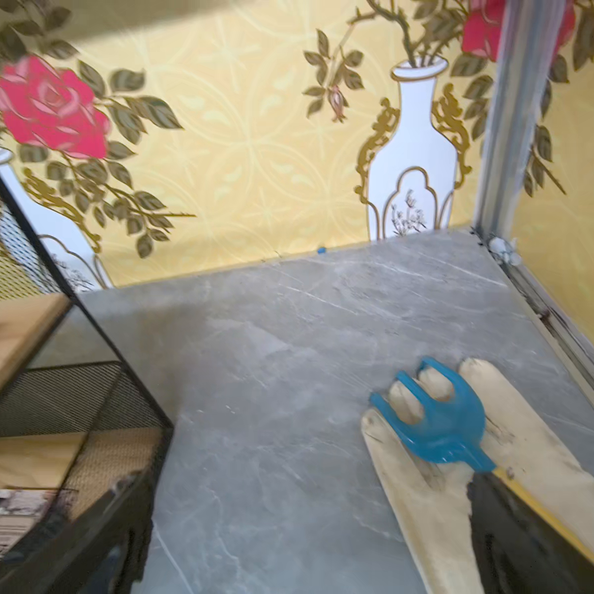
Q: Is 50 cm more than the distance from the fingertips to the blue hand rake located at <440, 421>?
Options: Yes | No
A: Yes
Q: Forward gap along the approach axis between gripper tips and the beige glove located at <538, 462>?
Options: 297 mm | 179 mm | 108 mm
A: 108 mm
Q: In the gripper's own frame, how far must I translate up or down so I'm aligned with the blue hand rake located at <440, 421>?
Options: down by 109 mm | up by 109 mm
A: down by 109 mm
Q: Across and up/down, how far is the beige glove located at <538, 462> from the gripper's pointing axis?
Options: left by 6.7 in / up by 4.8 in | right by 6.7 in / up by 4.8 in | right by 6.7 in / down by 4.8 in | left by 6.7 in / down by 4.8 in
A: right by 6.7 in / down by 4.8 in
